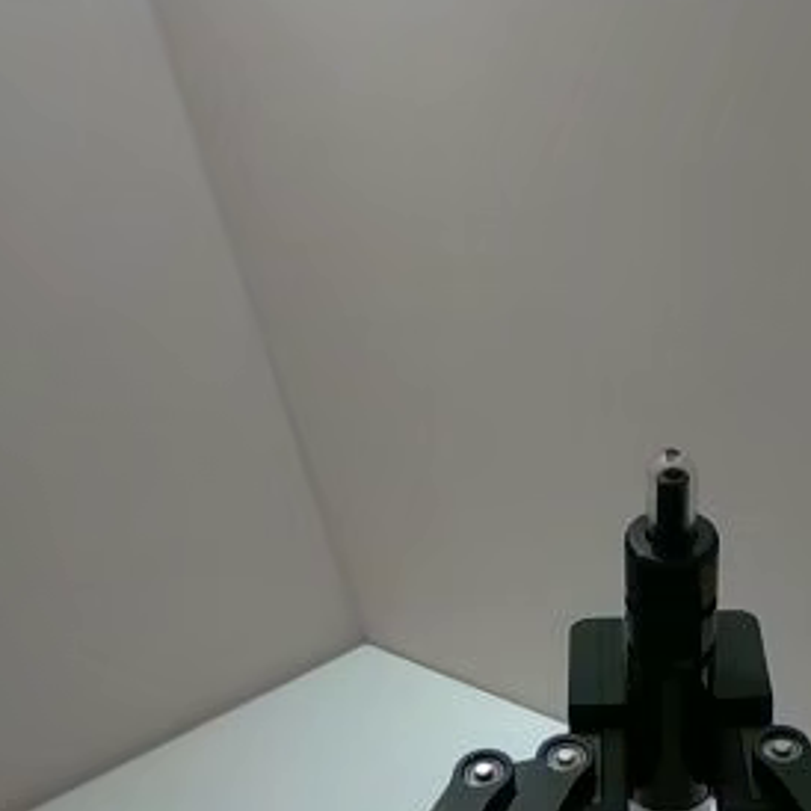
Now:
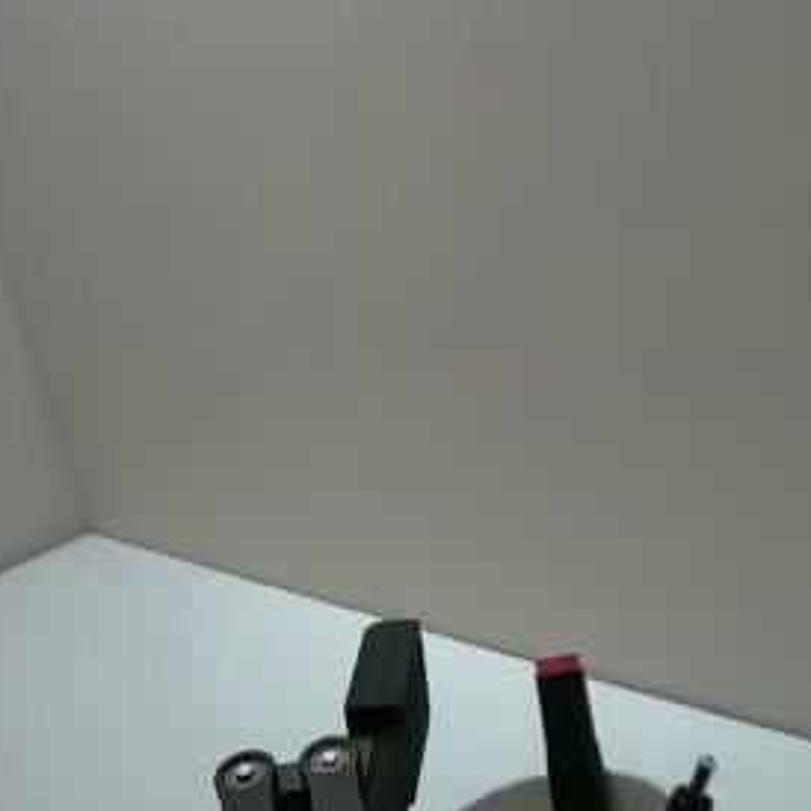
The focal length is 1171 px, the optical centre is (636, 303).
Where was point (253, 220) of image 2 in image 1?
[478, 334]
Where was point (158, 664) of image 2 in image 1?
[410, 788]
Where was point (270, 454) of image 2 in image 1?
[514, 570]
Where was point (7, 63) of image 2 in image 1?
[267, 197]
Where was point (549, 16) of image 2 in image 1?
[735, 101]
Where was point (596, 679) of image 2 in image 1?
out of view
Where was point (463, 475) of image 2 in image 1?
hidden
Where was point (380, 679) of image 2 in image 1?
on the gripper
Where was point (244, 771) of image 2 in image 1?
on the gripper
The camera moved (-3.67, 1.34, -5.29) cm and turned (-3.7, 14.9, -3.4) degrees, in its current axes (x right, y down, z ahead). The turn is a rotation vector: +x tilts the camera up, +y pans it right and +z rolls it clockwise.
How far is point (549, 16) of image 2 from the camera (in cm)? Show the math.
In image 1: (735, 101)
Lens distortion: small
With the camera's turn undone = (735, 101) rotated by (3.7, -14.9, 3.4) degrees = (442, 16)
Disparity in x = 442 - 549 = -107 px
Pixels from centre = 442 - 636 = -194 px
Depth = (focal length * move right - pixels from centre * move ahead) / disparity = (1171 * (-3.67) - (-194) * (-5.29)) / (-107) = (-4297.57 - 1026.26) / (-107) = -5323.83 / (-107) = 49.8 cm
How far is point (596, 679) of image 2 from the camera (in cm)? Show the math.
In image 1: out of view, so can't triangulate
Depth: about 62.7 cm
